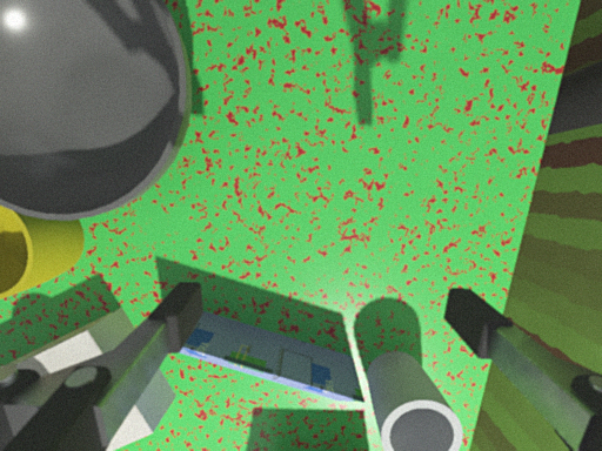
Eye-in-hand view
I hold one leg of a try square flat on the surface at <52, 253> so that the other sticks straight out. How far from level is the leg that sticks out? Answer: 2 deg
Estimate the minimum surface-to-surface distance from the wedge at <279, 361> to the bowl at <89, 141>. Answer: 0.070m
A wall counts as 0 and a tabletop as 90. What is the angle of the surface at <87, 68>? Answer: 90 deg
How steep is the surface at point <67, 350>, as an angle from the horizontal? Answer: 0 deg
